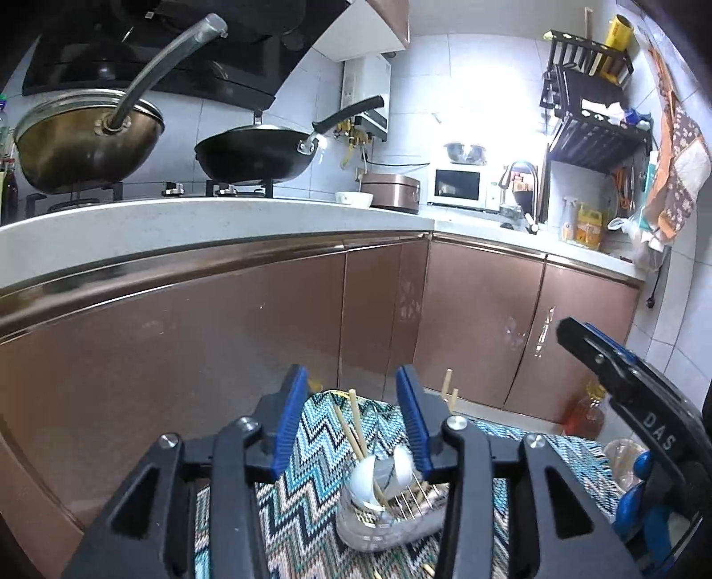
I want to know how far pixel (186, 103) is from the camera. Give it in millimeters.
561
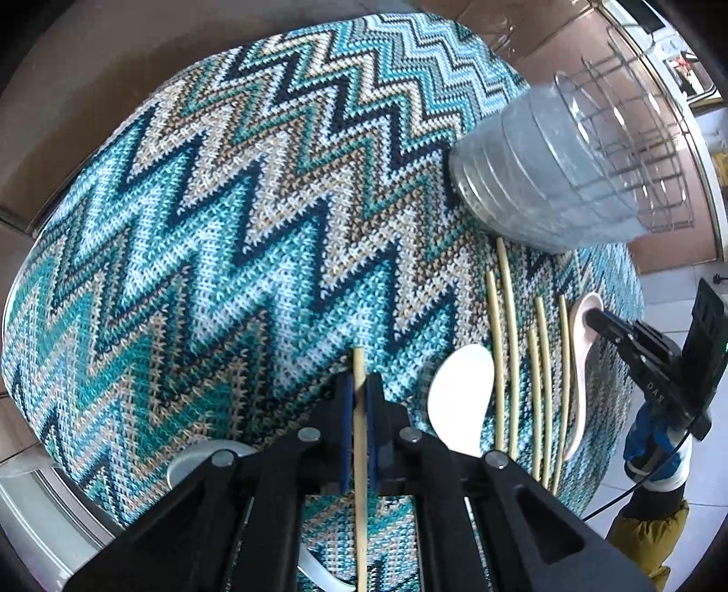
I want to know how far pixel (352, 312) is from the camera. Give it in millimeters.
128
